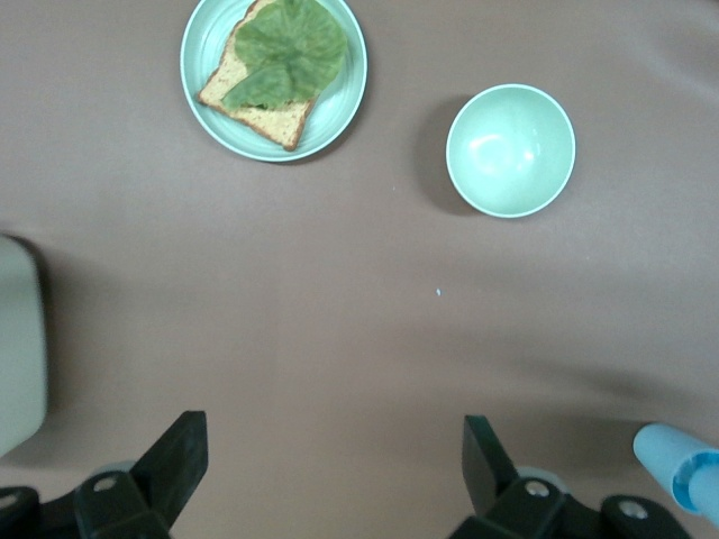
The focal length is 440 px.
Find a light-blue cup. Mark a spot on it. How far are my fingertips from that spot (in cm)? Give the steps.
Where the fingertips would meet: pixel (335, 438), depth ≈ 16.4 cm
Light-blue cup: pixel (510, 140), depth ≈ 48.7 cm
Forward = object depth - fingertip depth = 48.7 - 16.4 = 32.3 cm
Right of the fingertips ≈ 17.6 cm
Down from the fingertips ≈ -21.2 cm
Distance = √(forward² + right² + down²) = √(32.3² + 17.6² + (-21.2)²) = 42.5 cm
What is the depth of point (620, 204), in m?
0.511
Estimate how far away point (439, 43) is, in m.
0.485
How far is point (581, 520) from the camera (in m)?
0.100
